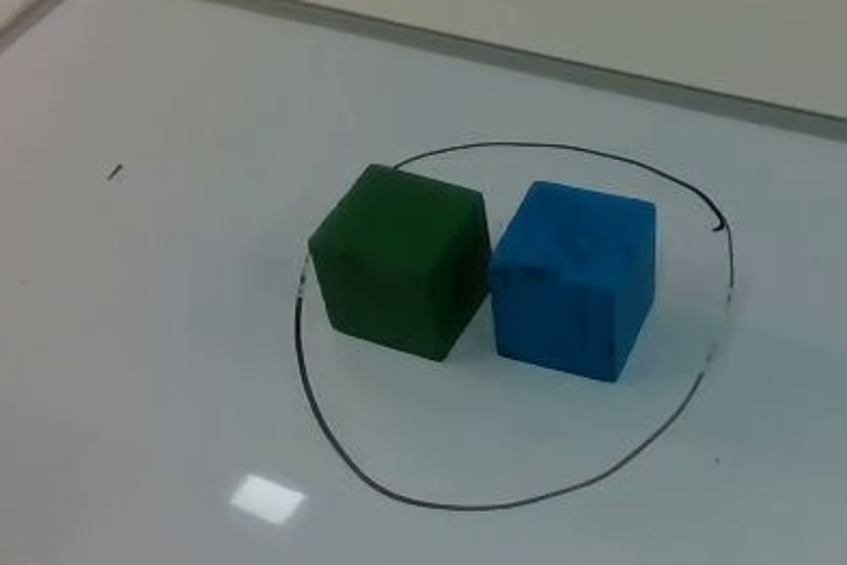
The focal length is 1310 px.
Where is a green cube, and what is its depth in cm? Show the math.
Location: (401, 251)
Opposite edges: (376, 341), (422, 177)
Size in pixels = √((422 - 376)² + (341 - 177)²) = 170 px
Actual size ≈ 6.7 cm
Distance from the camera = focal length × actual size / size in pixels = 1310 × 6.7 / 170 = 51.6 cm
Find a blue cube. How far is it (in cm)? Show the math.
Location: (574, 262)
Opposite edges: (551, 368), (593, 192)
Size in pixels = √((593 - 551)² + (368 - 192)²) = 181 px
Actual size ≈ 6.9 cm
Distance from the camera = focal length × actual size / size in pixels = 1310 × 6.9 / 181 = 49.9 cm
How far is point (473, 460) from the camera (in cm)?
48.6
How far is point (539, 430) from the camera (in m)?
0.494
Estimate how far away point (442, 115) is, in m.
0.623
